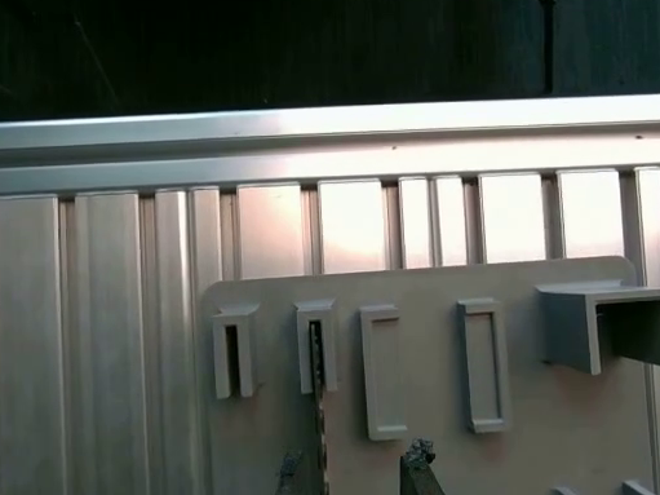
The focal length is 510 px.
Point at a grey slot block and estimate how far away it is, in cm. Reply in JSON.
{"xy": [483, 349], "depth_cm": 23.3}
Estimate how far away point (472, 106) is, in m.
0.253
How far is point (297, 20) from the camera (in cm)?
108.9
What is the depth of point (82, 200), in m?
0.249
